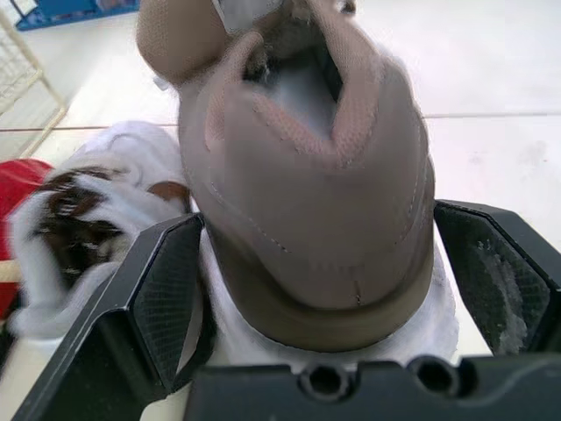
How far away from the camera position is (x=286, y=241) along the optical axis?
0.235 feet

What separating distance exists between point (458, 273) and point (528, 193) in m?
0.136

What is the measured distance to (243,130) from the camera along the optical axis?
0.222 feet

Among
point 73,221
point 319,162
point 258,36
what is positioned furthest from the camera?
point 73,221

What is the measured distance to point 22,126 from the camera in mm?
294

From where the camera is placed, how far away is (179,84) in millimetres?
109

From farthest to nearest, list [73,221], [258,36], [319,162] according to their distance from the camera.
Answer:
[73,221], [258,36], [319,162]

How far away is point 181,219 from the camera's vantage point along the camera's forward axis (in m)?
0.092

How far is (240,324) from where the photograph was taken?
0.341 ft

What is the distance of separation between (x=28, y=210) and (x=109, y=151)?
54 millimetres

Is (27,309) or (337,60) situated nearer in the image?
(337,60)

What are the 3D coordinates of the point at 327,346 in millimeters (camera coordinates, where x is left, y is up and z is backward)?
(-12, -35, -86)

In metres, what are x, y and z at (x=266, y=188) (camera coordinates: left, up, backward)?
(0.003, 0.004, -0.068)

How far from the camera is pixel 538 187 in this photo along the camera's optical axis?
0.609 ft

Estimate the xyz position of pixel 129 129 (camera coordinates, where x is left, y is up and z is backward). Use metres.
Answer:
(0.079, 0.041, -0.177)

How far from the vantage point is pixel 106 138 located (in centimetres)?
17.3

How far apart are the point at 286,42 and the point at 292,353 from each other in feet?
0.272

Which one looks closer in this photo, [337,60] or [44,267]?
[337,60]

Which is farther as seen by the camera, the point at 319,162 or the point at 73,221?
the point at 73,221

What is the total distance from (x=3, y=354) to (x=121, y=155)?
0.106 metres

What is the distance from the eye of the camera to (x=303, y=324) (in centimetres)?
8.5

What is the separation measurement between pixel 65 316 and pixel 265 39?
0.321 ft

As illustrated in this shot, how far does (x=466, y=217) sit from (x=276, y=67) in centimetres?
6.2
